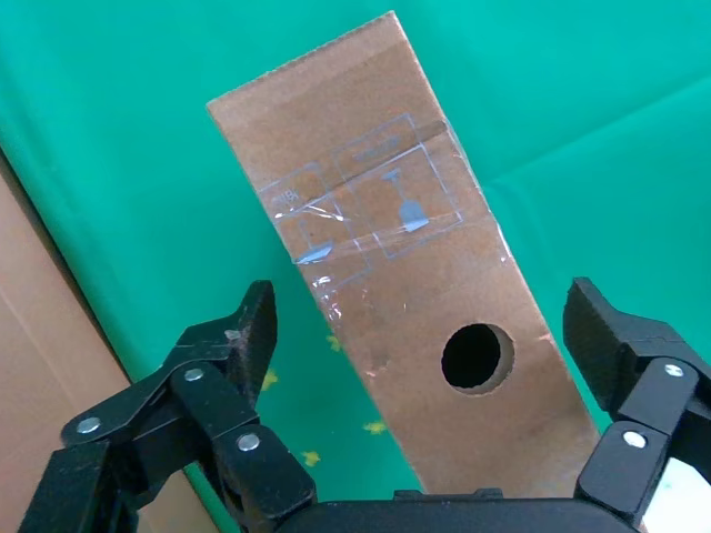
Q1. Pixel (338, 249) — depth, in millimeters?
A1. 127 mm or so.

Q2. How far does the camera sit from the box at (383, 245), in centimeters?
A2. 12.6 cm.

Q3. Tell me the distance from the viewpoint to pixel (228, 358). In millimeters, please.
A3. Roughly 120 mm.

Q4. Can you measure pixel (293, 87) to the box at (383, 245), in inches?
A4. My estimate is 1.8 in.

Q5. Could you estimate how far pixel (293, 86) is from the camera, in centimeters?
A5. 12.4 cm from the camera.

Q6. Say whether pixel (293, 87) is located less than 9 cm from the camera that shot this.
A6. no

